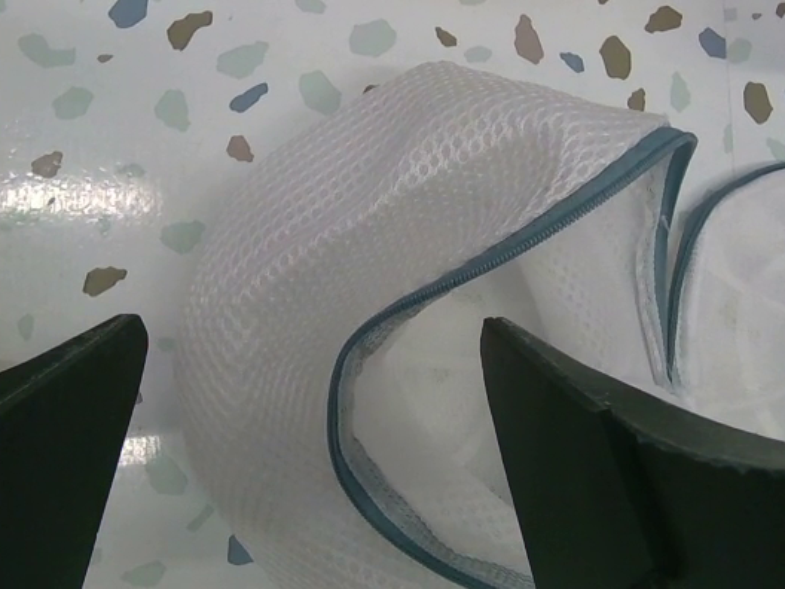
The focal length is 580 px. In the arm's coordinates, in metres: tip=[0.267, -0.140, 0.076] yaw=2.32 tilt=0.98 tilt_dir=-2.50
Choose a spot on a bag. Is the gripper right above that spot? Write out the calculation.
Bag: at (464, 195)
Where the gripper would land: (296, 327)
Gap right in the image ≈ 0.049 m
Gap up in the image ≈ 0.041 m
Image right, in the arm's axes = (cos(yaw), sin(yaw)) = (cos(2.32), sin(2.32)) = (-0.681, 0.732)
Image up, in the arm's axes = (-sin(yaw), cos(yaw)) = (-0.732, -0.681)
Move = gap right × image right + gap up × image up = 0.049 × (-0.681, 0.732) + 0.041 × (-0.732, -0.681) = (-0.063, 0.008) m
New position = tip + move = (0.267, -0.140) + (-0.063, 0.008) = (0.204, -0.132) m
Length of the move = √((-0.063)² + 0.008²) = 0.064 m
Lined up (within 0.02 m)? 0.064 ≥ 0.02, so no
